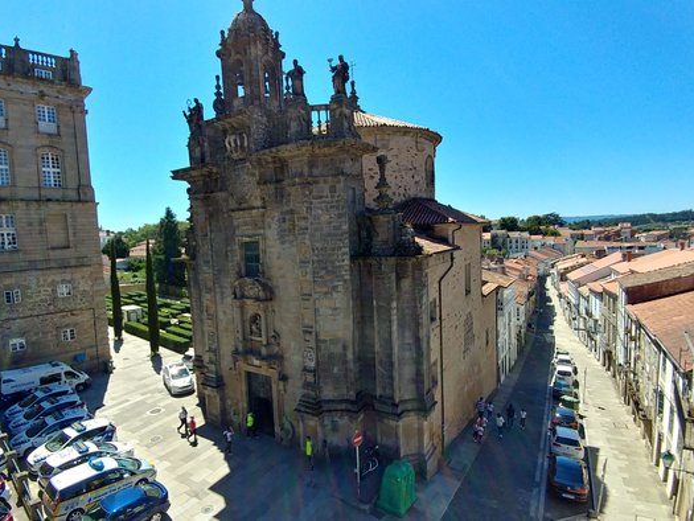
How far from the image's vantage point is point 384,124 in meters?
20.8

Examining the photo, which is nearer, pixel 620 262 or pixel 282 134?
pixel 282 134

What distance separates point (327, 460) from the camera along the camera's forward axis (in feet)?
54.9

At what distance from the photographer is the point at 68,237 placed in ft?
84.8

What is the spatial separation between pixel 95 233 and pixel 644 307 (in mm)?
32388

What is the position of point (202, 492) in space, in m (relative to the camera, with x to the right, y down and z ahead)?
(-5.15, 8.25, 15.26)

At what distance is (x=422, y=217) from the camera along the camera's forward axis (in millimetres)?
20853

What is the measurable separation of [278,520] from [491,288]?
19.3m

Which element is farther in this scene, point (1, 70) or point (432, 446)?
point (1, 70)

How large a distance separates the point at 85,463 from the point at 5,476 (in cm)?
435

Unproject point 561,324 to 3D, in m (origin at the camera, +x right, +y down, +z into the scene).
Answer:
(27.59, 8.32, 59.59)

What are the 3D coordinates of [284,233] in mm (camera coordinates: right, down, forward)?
(-2466, -1065, 17042)

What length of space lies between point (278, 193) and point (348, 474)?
10.9 m

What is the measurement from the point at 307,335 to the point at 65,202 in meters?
19.1

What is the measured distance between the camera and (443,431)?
19133mm

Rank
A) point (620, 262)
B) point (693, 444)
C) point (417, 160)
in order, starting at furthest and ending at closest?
point (620, 262) > point (417, 160) > point (693, 444)

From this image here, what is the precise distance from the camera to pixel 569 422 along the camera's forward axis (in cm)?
2396

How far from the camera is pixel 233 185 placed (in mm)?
18134

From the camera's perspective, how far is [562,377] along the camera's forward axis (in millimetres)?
31499

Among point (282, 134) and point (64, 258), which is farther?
point (64, 258)

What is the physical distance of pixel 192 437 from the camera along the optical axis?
19032mm

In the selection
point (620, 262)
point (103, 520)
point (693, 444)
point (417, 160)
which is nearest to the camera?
point (103, 520)

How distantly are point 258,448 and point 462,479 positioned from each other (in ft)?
26.8
